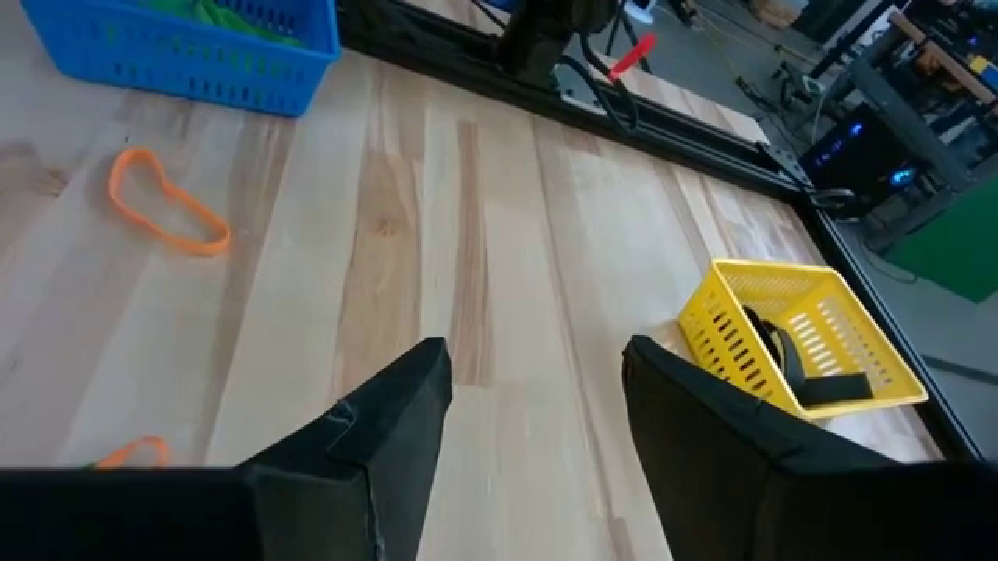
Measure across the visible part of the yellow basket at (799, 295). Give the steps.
True size ≈ 17.3 cm
Edge pixels: (701, 286), (925, 398)
Apparent size = sqrt((925 - 701)^2 + (398 - 286)^2) = 250 px
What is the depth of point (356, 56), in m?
0.406
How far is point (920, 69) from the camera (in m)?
3.005
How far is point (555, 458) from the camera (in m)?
0.265
